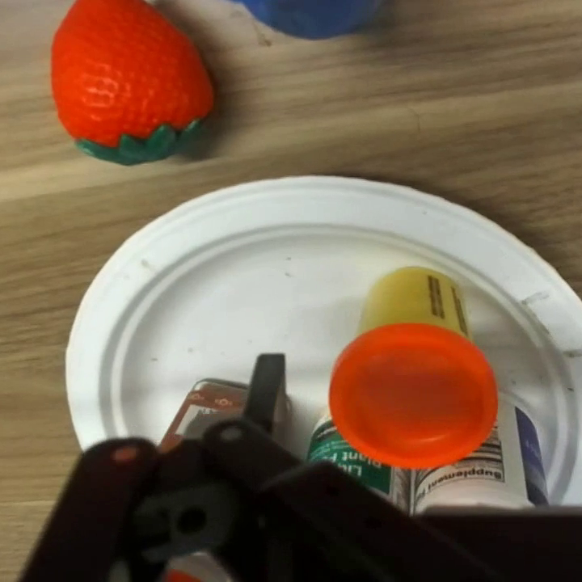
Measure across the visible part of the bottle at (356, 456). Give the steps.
Real size ~ 4.2 cm
Opposite edges: (312, 433), (410, 485)
Size in pixels = sqrt((410 - 312)**2 + (485 - 433)**2) = 111 px
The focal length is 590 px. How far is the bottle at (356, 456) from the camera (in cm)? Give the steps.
Depth = focal length * real size / size in pixels = 590 * 4.2 / 111 = 22.3 cm
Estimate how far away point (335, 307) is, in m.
0.227
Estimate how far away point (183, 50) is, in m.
0.170
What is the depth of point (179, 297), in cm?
22.9
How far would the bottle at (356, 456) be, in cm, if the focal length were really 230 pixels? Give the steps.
Depth = focal length * real size / size in pixels = 230 * 4.2 / 111 = 8.7 cm
